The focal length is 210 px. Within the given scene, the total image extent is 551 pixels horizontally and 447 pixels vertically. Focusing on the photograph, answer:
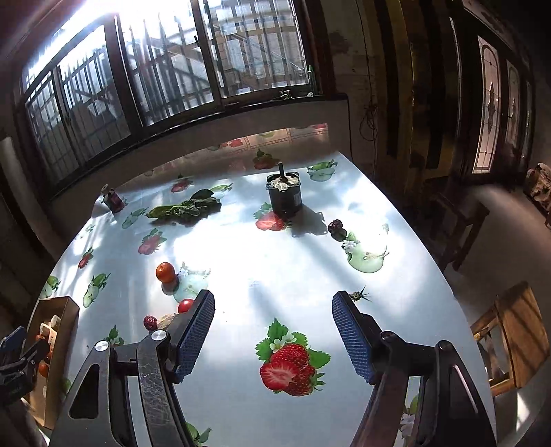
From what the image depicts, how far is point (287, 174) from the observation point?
389 mm

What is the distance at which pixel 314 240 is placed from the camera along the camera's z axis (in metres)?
0.326

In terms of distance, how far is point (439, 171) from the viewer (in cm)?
101.3

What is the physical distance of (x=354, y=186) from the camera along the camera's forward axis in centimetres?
38.0

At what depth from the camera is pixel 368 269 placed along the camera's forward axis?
0.261 m

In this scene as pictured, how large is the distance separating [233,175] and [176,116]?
3.239 ft

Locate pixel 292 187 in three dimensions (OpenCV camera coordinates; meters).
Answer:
(0.035, -0.087, 0.356)

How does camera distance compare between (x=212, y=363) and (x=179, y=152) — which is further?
(x=179, y=152)

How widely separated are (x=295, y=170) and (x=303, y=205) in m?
0.164

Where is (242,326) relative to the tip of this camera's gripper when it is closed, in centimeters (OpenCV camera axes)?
(-3.7, 7.2, 11.0)

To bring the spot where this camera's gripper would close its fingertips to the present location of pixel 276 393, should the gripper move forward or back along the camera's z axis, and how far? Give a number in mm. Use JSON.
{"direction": "forward", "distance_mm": 44}

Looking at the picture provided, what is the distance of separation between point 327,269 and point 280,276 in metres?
0.065

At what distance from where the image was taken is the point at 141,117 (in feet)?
3.591

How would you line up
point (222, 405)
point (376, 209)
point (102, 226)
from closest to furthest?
1. point (222, 405)
2. point (376, 209)
3. point (102, 226)

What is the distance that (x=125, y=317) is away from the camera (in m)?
0.268

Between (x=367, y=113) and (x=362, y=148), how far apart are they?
0.844 feet

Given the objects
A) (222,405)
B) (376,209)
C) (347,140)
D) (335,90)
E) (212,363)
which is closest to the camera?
(222,405)

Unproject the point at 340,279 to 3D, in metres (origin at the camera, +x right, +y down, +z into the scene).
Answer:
(0.090, 0.055, 0.265)

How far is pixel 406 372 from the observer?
0.163ft

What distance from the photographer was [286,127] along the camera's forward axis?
1.139 m

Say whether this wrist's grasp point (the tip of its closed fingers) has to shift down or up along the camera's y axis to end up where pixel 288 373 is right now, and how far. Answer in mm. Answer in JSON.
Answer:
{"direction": "down", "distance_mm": 105}

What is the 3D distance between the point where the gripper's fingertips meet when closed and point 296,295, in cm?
13.9

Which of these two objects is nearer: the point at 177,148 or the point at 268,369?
the point at 268,369

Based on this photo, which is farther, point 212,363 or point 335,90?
point 335,90

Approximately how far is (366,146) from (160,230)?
1.359 m

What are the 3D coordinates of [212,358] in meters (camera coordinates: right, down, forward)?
(-0.069, 0.142, 0.212)

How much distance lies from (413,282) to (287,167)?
0.428 m
